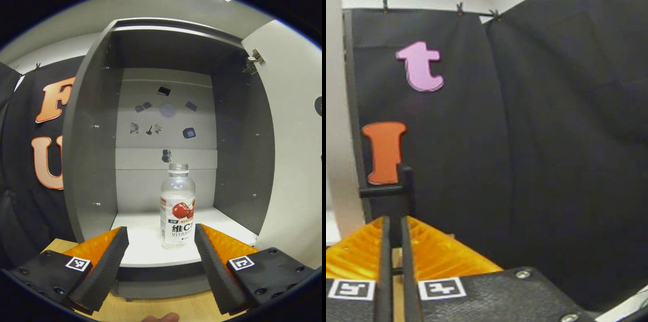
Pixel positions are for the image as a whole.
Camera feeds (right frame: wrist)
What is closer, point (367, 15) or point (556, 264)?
point (367, 15)

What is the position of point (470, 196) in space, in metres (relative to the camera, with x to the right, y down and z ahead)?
(-0.074, 0.191, 1.284)

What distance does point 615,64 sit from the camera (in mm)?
937

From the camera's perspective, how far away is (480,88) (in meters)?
1.283

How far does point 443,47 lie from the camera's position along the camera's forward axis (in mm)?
1179

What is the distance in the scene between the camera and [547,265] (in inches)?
50.72

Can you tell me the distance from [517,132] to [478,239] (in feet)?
2.096

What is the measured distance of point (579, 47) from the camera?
1.028m

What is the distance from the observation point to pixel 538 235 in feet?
4.358

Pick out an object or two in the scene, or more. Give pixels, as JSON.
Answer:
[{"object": "black door handle", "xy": [390, 191]}]

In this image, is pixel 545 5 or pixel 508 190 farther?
pixel 508 190

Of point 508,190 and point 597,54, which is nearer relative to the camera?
point 597,54

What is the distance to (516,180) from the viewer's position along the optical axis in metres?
1.405

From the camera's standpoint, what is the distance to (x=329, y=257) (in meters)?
0.089

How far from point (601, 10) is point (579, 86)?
0.395 meters

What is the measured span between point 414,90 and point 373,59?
24.9 centimetres

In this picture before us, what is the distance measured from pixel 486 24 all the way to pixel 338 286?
5.253 ft

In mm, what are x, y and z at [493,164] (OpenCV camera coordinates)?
(35, 20, 1331)
